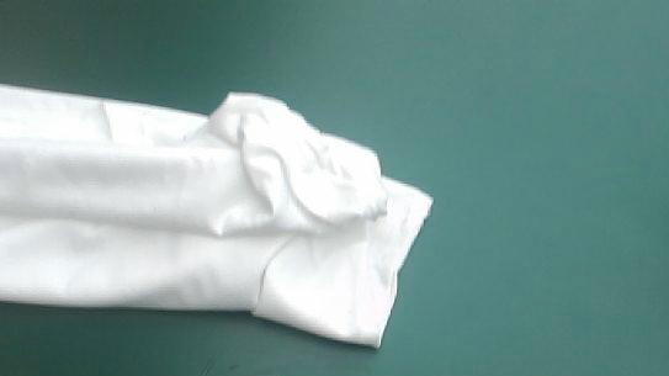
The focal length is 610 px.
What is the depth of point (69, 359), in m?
0.354
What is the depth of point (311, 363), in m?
0.365
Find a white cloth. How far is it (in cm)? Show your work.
Pixel: (239, 208)
Edge pixels: (195, 308), (220, 105)
Apparent size = sqrt((220 - 195)^2 + (308 - 105)^2) = 205 px
Real size: about 13.4 cm
Distance from the camera = focal length * real size / apparent size = 610 * 13.4 / 205 = 39.9 cm
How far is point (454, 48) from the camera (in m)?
0.441
